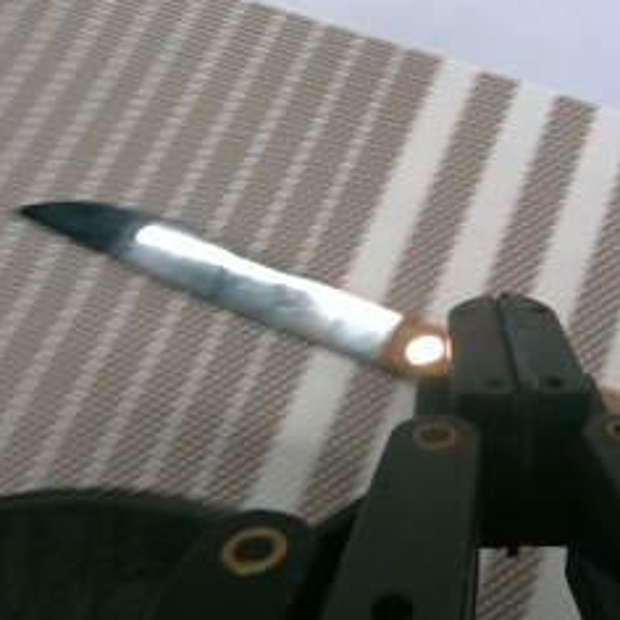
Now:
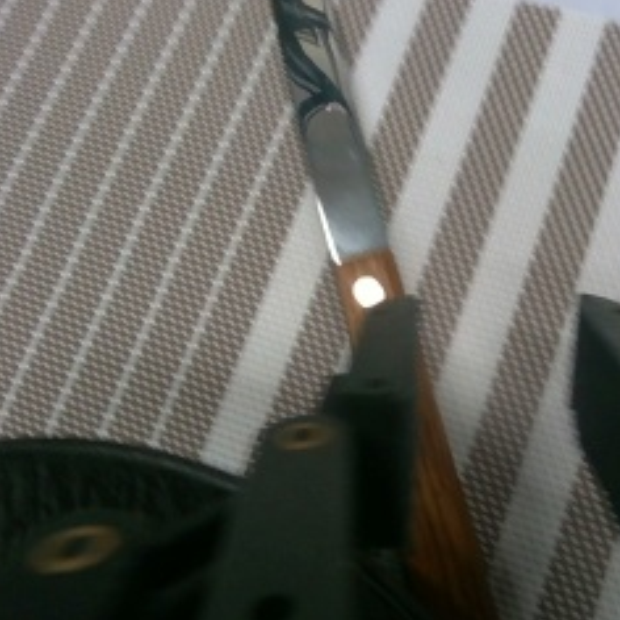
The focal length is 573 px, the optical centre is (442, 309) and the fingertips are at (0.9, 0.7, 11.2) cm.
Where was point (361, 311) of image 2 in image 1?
[415, 368]
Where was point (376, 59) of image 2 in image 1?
[426, 140]
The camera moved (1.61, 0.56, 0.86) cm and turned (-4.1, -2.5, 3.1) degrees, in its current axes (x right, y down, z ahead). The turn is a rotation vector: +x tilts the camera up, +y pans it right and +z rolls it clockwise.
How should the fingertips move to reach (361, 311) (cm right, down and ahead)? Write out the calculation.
Same point in image 1: (415, 368)
Lens distortion: small
Corrected for the turn = (415, 368) rotated by (4.1, 2.5, -3.1) degrees = (442, 327)
Disparity in x = 442 − 361 = 81 px
Pixels from centre = 442 − 442 = 0 px
Depth = (focal length × move right − pixels from centre × move ahead) / disparity = (573 × 1.61 − 0 × 0.86) / 81 = (922.53 − 0) / 81 = 922.53 / 81 = 11.4 cm
Right of the camera = (x − centre x) × depth / focal length = (361 − 442) × 11.4 / 573 = -1.6 cm
Down from the camera = (y − centre y) × depth / focal length = (311 − 309) × 11.4 / 573 = 0.0 cm
Offset = (right, down, depth) − fingertips = (-1.6, 0.0, 11.4) − (0.9, 0.7, 11.2) = (-2.5, -0.7, 0.2) cm
Would closing now pinch that exact spot? maybe
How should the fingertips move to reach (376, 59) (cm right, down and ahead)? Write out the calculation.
Same point in image 1: (426, 140)
Lens distortion: small
Corrected for the turn = (426, 140) rotated by (4.1, 2.5, -3.1) degrees = (440, 95)
Disparity in x = 440 − 376 = 64 px
Pixels from centre = 440 − 442 = -2 px
Depth = (focal length × move right − pixels from centre × move ahead) / disparity = (573 × 1.61 − (-2) × 0.86) / 64 = (922.53 − (-1.72)) / 64 = 924.25 / 64 = 14.4 cm
Right of the camera = (x − centre x) × depth / focal length = (376 − 442) × 14.4 / 573 = -1.7 cm
Down from the camera = (y − centre y) × depth / focal length = (59 − 309) × 14.4 / 573 = -6.3 cm
Offset = (right, down, depth) − fingertips = (-1.7, -6.3, 14.4) − (0.9, 0.7, 11.2) = (-2.6, -7.0, 3.2) cm
Would closing now pinch that exact spot? no
